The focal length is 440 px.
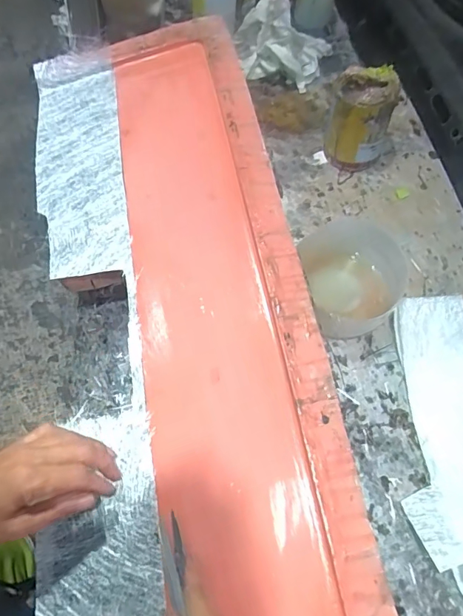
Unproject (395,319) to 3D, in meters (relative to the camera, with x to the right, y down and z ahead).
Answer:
(0.237, 0.017, 0.638)

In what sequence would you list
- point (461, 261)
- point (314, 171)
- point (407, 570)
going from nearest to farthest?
point (407, 570), point (461, 261), point (314, 171)

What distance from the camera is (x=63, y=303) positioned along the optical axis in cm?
139.8

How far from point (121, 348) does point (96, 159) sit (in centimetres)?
25.7

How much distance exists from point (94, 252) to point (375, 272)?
0.41 meters

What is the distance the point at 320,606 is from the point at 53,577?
237 mm

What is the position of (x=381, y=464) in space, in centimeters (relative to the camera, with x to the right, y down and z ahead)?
(19.5, 20.3, 57.3)

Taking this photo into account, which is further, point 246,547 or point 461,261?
point 461,261

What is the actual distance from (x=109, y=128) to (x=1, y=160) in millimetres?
1252

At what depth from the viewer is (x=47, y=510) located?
13.80 inches

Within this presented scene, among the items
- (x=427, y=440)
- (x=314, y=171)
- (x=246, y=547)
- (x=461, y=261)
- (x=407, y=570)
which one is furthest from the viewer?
(x=314, y=171)

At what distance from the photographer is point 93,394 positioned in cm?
59.7

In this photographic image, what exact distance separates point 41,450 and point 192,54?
1.974 feet

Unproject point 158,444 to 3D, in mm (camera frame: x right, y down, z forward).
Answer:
(-74, 138, 448)

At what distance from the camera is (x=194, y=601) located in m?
0.34

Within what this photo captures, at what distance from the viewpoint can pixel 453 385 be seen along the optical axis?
61.4cm

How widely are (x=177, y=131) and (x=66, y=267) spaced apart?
241mm

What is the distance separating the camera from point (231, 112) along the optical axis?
60.3cm

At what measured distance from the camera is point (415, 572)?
0.51 m

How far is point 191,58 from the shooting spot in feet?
2.19

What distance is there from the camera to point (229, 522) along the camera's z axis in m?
0.41

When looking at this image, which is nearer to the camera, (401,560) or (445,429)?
(401,560)

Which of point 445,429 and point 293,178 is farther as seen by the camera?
point 293,178
